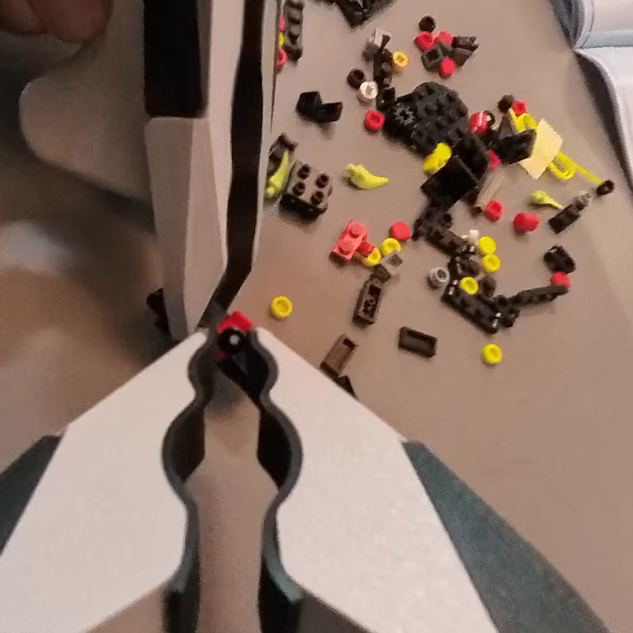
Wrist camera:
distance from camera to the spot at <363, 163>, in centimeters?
approximately 24.9 cm
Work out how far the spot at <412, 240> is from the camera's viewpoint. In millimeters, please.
approximately 248 mm
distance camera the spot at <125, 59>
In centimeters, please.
approximately 14.0 cm
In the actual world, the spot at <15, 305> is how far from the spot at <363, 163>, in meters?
approximately 0.153 m
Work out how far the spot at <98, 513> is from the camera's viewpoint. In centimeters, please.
approximately 7.3 cm
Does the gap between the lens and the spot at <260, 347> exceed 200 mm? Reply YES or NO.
NO
